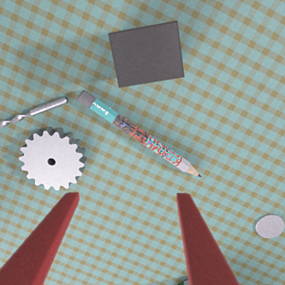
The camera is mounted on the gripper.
Question: The pencil closer than 15 cm to the fingertips? Return a boolean.
Answer: True

Question: Follow the gripper's pointing line: does it get within 3.2 cm of the gear? Return a boolean.
Answer: False

Question: Tell the distance of the fingers tips to the block. Give it in centimeters.
Answer: 8.8 cm

Question: Is the coin rightward of where the gripper currently is? Return a boolean.
Answer: True

Question: Would a move to the left bring the gripper in line with the drill bit? Return a boolean.
Answer: True

Question: How far up or down in the gripper frame must the TCP shift to be aligned with the coin, in centimeters?
Answer: 10.1 cm down

